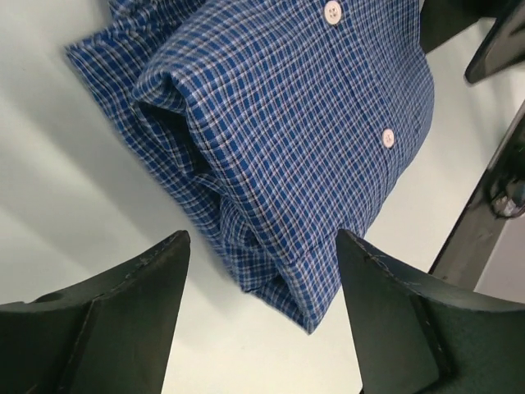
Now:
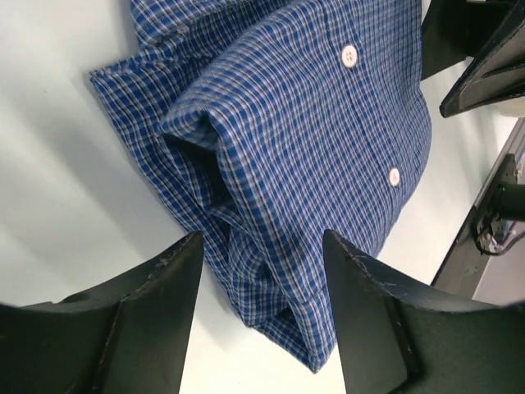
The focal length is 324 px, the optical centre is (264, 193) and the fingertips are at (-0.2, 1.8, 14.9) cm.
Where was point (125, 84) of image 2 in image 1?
[100, 56]
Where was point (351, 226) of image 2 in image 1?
[341, 188]
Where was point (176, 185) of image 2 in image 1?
[162, 156]
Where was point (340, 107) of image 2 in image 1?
[324, 66]
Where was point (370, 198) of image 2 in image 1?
[361, 160]
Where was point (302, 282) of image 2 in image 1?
[286, 244]
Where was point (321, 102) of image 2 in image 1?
[302, 61]
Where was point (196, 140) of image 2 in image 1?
[167, 105]
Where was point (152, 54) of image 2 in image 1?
[126, 24]
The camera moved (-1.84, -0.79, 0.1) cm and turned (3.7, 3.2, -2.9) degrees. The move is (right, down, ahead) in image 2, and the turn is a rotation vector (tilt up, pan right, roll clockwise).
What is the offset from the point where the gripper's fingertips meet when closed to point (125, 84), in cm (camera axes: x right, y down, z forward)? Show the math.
Same point in image 1: (100, 56)
Lens distortion: small
Without the rotation = (100, 56) rotated by (-3.7, -3.2, 2.9) degrees = (88, 68)
Parallax in x = 88 - 125 = -37 px
Pixels from centre = 88 - 264 = -176 px
Depth = (focal length · move right - pixels from centre · move ahead) / parallax = (324 · (-1.84) - (-176) · 0.1) / (-37) = (-596.16 - (-17.6)) / (-37) = -578.56 / (-37) = 15.6 cm
Right of the camera = (x - centre x) · depth / focal length = (125 - 264) · 15.6 / 324 = -6.7 cm
Down from the camera = (y - centre y) · depth / focal length = (84 - 193) · 15.6 / 324 = -5.2 cm
Offset = (right, down, depth) - fingertips = (-6.7, -5.2, 15.6) - (-0.2, 1.8, 14.9) = (-6.5, -7.0, 0.7) cm
Between the fingers? no
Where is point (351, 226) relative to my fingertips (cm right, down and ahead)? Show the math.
Same point in image 1: (341, 188)
Lens distortion: small
Without the rotation = (341, 188) rotated by (-3.7, -3.2, 2.9) degrees = (322, 212)
Parallax in x = 322 - 351 = -29 px
Pixels from centre = 322 - 264 = 58 px
Depth = (focal length · move right - pixels from centre · move ahead) / parallax = (324 · (-1.84) - 58 · 0.1) / (-29) = (-596.16 - 5.8) / (-29) = -601.96 / (-29) = 20.8 cm
Right of the camera = (x - centre x) · depth / focal length = (351 - 264) · 20.8 / 324 = 5.6 cm
Down from the camera = (y - centre y) · depth / focal length = (226 - 193) · 20.8 / 324 = 2.1 cm
Offset = (right, down, depth) - fingertips = (5.6, 2.1, 20.8) - (-0.2, 1.8, 14.9) = (5.8, 0.3, 5.9) cm
Between the fingers? no
